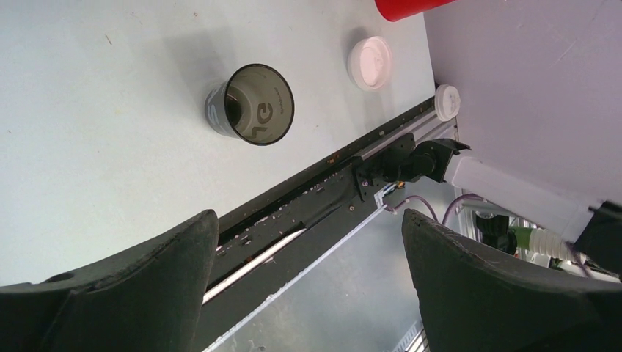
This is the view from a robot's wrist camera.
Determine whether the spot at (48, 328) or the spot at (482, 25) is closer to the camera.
the spot at (48, 328)
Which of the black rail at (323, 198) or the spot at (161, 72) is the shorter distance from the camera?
the spot at (161, 72)
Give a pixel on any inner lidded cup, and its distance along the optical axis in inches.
no inner lidded cup in this image
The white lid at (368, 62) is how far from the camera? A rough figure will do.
about 22 in
